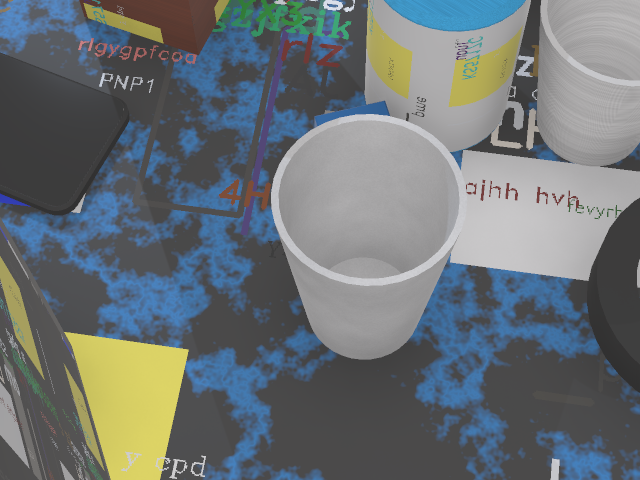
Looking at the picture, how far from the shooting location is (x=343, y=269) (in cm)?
55.7

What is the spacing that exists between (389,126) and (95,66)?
212mm

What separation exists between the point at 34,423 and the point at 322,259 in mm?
291

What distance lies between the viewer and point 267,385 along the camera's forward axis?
53.6 centimetres

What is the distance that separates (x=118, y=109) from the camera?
1.954 ft

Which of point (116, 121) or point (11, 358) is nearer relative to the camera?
point (11, 358)

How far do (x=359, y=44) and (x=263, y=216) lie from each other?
115 millimetres

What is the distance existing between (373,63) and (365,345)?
0.137 m

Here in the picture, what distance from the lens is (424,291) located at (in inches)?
18.63

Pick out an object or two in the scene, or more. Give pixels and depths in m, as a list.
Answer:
- cup (367, 227): 0.538 m

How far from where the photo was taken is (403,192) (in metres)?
0.507

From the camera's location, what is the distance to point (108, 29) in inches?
24.76

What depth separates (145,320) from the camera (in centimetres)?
55.1

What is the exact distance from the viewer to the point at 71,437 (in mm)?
327

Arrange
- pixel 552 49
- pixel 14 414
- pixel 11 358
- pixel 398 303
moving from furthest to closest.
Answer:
pixel 552 49, pixel 398 303, pixel 11 358, pixel 14 414

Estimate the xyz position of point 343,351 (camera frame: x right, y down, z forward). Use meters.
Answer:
(0.011, 0.051, 0.534)

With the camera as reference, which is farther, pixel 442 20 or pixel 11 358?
pixel 442 20

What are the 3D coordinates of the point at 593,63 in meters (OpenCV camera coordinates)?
(0.141, -0.091, 0.597)
